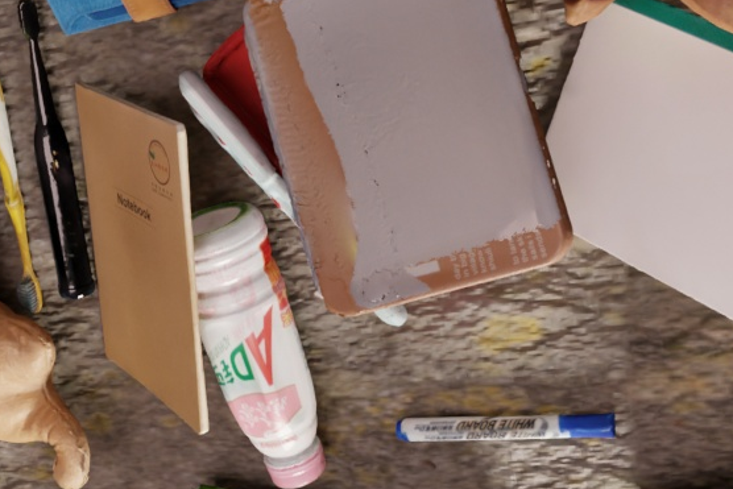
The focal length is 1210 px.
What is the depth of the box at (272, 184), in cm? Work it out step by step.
Endpoints: (228, 38), (397, 326)
Physical span ≈ 20.5 cm
Span in the image = sqrt((397 - 228)^2 + (326 - 38)^2) = 334 px
Depth = focal length * physical span / span in the image = 1210 * 20.5 / 334 = 74.3 cm
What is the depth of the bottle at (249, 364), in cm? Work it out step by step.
Endpoints: (211, 207), (294, 488)
Physical span ≈ 19.8 cm
Span in the image = sqrt((294 - 211)^2 + (488 - 207)^2) = 293 px
Depth = focal length * physical span / span in the image = 1210 * 19.8 / 293 = 81.8 cm
